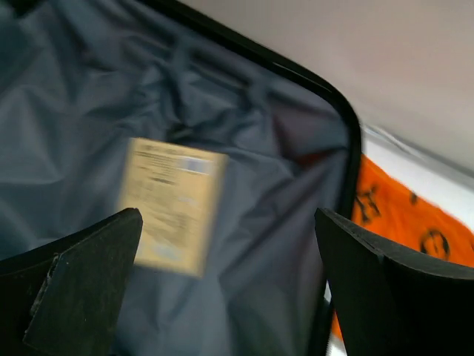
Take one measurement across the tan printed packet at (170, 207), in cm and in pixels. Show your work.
Actual size ≈ 11.5 cm
Edges: (119, 197), (214, 216)
Apparent size = √((214 - 119)² + (216 - 197)²) = 97 px
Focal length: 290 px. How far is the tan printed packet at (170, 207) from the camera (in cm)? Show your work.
Distance from the camera = focal length × actual size / apparent size = 290 × 11.5 / 97 = 34.4 cm
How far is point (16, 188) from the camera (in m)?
0.314
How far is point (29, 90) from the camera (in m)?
0.327
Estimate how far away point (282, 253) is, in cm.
33.4
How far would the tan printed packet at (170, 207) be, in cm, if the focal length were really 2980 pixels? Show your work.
Distance from the camera = focal length × actual size / apparent size = 2980 × 11.5 / 97 = 353.3 cm
